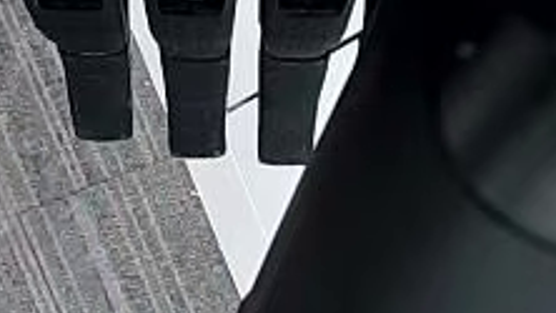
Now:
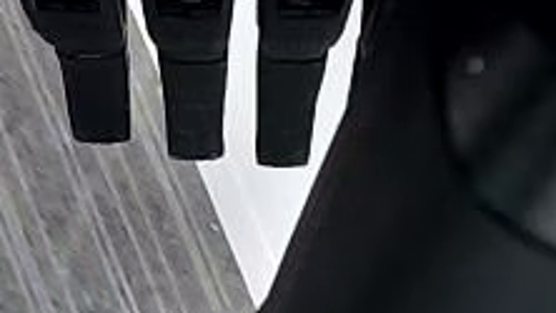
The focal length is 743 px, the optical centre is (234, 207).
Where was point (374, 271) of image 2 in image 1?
on the gripper
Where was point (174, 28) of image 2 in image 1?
on the gripper
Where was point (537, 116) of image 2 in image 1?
on the gripper
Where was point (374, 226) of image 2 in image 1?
on the gripper
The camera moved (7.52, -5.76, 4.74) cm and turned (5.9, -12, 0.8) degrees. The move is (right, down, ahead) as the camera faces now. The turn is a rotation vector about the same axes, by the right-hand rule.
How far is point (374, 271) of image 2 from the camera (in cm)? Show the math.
Same point in image 1: it moves with the camera, so can't triangulate
Depth by eye ≈ 5.3 cm
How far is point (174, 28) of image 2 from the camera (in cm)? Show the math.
Same point in image 1: it moves with the camera, so can't triangulate
Depth by eye ≈ 13.1 cm
